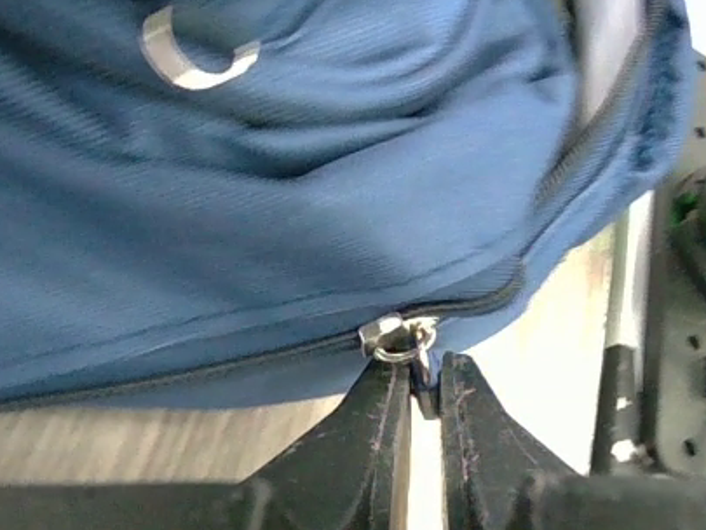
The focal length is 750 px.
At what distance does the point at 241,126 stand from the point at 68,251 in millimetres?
40

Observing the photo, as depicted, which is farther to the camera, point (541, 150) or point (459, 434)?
point (541, 150)

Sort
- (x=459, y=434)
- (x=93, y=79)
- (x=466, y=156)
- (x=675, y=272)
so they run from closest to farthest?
(x=459, y=434), (x=93, y=79), (x=466, y=156), (x=675, y=272)

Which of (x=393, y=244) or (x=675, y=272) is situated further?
(x=675, y=272)

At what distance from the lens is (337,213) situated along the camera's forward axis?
147 mm

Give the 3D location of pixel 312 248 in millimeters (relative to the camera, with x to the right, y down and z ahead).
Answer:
(-7, -3, 149)

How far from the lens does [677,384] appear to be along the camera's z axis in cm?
25.3

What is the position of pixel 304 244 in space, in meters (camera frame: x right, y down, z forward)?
(-0.009, -0.004, 0.149)

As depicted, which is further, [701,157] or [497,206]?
[701,157]

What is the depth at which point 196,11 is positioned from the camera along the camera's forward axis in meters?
0.138

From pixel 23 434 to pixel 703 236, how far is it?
23.3cm

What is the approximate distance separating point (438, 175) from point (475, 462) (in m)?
0.082

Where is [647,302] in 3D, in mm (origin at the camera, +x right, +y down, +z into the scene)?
(111, 14, 272)

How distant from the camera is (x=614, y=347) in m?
0.261

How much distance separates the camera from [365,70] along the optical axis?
0.500ft

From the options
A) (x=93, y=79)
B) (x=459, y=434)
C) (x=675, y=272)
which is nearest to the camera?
(x=459, y=434)

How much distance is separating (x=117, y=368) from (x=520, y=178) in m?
0.094

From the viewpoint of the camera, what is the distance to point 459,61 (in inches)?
6.41

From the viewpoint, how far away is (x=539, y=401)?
0.240 meters

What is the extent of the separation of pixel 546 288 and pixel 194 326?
0.144 metres

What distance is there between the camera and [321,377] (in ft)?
0.573

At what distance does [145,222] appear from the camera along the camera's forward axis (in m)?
0.147

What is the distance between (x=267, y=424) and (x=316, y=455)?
11.4cm
